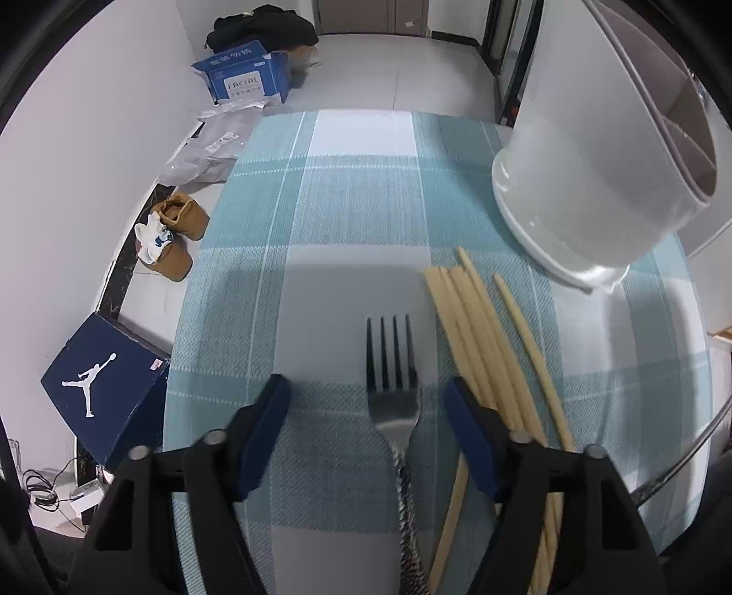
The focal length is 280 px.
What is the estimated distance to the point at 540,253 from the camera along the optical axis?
0.432 ft

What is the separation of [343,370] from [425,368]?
0.04m

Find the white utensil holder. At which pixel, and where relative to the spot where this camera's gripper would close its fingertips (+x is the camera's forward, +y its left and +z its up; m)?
[572, 183], offset (-0.042, -0.091, 0.091)

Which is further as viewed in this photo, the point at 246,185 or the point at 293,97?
the point at 293,97

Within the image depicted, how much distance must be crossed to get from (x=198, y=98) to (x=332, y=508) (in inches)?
50.27

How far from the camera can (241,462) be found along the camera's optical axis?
6.7 cm

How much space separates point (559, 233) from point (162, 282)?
33.42 inches

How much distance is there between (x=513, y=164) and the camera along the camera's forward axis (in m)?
0.13

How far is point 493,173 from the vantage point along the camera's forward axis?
0.15 metres

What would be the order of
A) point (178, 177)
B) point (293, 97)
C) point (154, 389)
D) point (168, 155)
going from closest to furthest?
point (154, 389) → point (178, 177) → point (168, 155) → point (293, 97)

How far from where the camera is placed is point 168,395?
0.12 meters

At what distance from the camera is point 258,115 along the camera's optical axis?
0.70 m

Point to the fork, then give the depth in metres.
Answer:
(392, 398), 0.121 metres

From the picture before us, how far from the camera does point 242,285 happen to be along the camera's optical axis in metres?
0.14

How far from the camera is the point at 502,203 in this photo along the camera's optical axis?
5.57 inches

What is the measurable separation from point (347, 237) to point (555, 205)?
0.364ft

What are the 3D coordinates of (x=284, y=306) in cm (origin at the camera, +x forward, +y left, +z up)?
(13.8, 4.0, 0.3)

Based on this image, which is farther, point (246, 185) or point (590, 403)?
point (246, 185)

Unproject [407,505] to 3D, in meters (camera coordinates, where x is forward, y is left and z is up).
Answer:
(0.104, -0.019, -0.087)

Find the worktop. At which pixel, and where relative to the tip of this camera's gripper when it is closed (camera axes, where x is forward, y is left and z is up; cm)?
(357, 192), offset (3.2, 0.4, 10.8)
